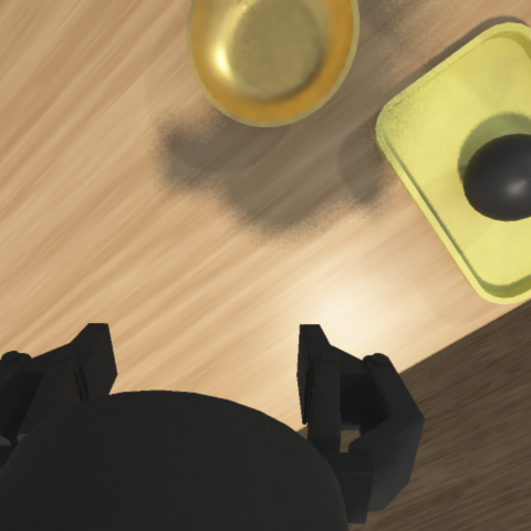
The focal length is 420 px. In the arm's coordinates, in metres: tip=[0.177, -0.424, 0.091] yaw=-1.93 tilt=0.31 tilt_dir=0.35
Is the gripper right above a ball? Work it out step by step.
Ball: at (512, 177)
Going straight down, the gripper lands at: (269, 268)
Error right in the picture ≈ 0.120 m
Error up in the picture ≈ 0.060 m
Picture right, in the arm's axes = (cos(yaw), sin(yaw)) = (cos(-1.93), sin(-1.93)) = (-0.352, -0.936)
Picture up, in the arm's axes = (-sin(yaw), cos(yaw)) = (0.936, -0.352)
Move = error right × picture right + error up × picture up = 0.120 × (-0.352, -0.936) + 0.060 × (0.936, -0.352) = (0.014, -0.133) m
Target = tip + move = (0.177, -0.424) + (0.014, -0.133) = (0.191, -0.557) m
Distance to move = √(0.014² + (-0.133)²) = 0.134 m
Lined up (within 0.02 m)? 0.134 ≥ 0.02, so no
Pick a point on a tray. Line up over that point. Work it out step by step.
Tray: at (480, 111)
Going straight down, the gripper lands at: (269, 268)
Error right in the picture ≈ 0.114 m
Error up in the picture ≈ 0.094 m
Picture right, in the arm's axes = (cos(yaw), sin(yaw)) = (cos(-1.93), sin(-1.93)) = (-0.352, -0.936)
Picture up, in the arm's axes = (-sin(yaw), cos(yaw)) = (0.936, -0.352)
Move = error right × picture right + error up × picture up = 0.114 × (-0.352, -0.936) + 0.094 × (0.936, -0.352) = (0.048, -0.140) m
Target = tip + move = (0.177, -0.424) + (0.048, -0.140) = (0.225, -0.564) m
Distance to move = √(0.048² + (-0.140)²) = 0.148 m
Lined up to begin with (within 0.02 m)? 0.148 ≥ 0.02, so no
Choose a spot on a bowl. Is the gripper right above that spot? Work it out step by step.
Bowl: at (271, 55)
Going straight down, the gripper lands at: (269, 268)
Error right in the picture ≈ 0.000 m
Error up in the picture ≈ 0.126 m
Picture right, in the arm's axes = (cos(yaw), sin(yaw)) = (cos(-1.93), sin(-1.93)) = (-0.352, -0.936)
Picture up, in the arm's axes = (-sin(yaw), cos(yaw)) = (0.936, -0.352)
Move = error right × picture right + error up × picture up = 0.000 × (-0.352, -0.936) + 0.126 × (0.936, -0.352) = (0.118, -0.044) m
Target = tip + move = (0.177, -0.424) + (0.118, -0.044) = (0.295, -0.468) m
Distance to move = √(0.118² + (-0.044)²) = 0.126 m
Lined up (within 0.02 m)? 0.126 ≥ 0.02, so no
